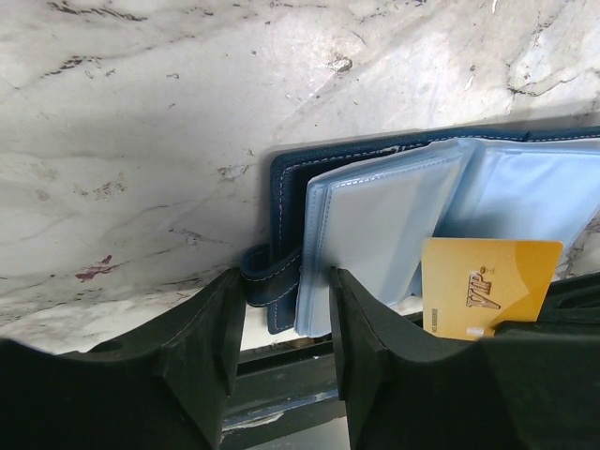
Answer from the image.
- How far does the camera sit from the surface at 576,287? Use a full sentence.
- Seen from the camera, the surface at 576,287 lies at a depth of 305mm.
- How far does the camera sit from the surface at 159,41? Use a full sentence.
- Seen from the camera, the surface at 159,41 lies at a depth of 84mm.
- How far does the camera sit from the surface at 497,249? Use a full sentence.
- Seen from the camera, the surface at 497,249 lies at a depth of 155mm.
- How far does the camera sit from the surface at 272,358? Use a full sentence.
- Seen from the camera, the surface at 272,358 lies at a depth of 222mm.
